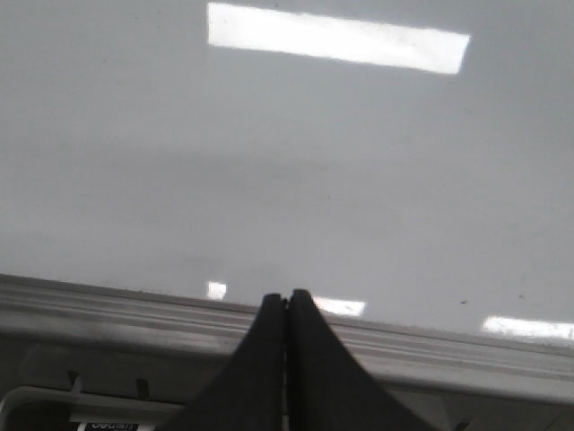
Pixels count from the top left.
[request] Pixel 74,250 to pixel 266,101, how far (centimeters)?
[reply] Around 9.5 centimeters.
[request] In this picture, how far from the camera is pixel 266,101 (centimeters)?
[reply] Around 17.8 centimeters.
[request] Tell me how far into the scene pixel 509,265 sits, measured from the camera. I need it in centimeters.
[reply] Around 19.0 centimeters.
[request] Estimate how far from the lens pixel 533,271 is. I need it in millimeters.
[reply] Around 191 millimeters.
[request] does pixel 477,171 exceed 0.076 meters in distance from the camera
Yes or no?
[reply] Yes.
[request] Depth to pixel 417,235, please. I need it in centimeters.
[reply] Around 18.4 centimeters.
